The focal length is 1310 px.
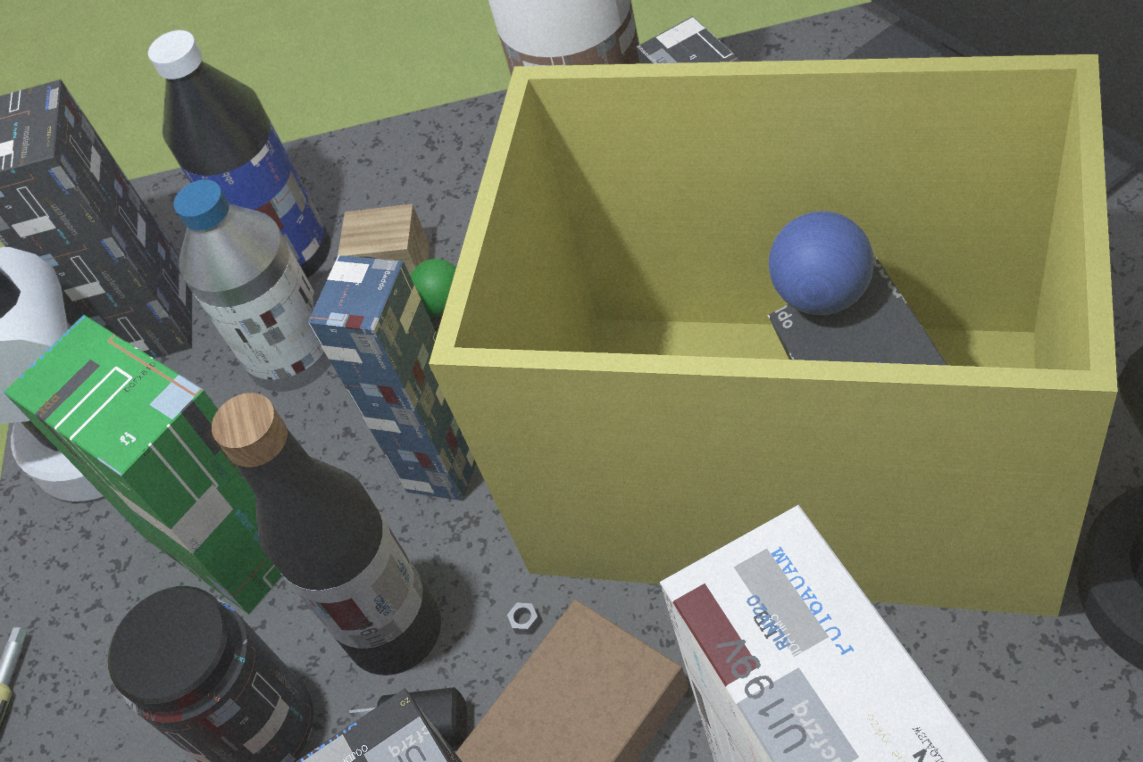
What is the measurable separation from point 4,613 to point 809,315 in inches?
21.44

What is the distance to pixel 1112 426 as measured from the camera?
77.0cm

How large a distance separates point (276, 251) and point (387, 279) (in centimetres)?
15.7

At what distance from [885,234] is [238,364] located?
45.6 cm

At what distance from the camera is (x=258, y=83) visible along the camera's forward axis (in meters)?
2.435

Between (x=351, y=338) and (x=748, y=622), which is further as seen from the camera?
(x=351, y=338)

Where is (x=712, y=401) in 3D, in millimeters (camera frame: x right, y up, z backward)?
(64, -9, -594)

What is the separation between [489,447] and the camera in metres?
0.667

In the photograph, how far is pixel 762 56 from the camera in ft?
3.294

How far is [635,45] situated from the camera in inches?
33.42

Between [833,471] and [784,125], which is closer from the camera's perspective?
[833,471]

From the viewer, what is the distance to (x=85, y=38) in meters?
2.618

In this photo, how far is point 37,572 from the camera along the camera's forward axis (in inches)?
33.74

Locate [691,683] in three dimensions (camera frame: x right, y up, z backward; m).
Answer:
(0.047, -0.119, -0.516)

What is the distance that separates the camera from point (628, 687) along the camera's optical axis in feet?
2.299

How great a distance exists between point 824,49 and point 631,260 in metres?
0.290

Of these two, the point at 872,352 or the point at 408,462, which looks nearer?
the point at 872,352
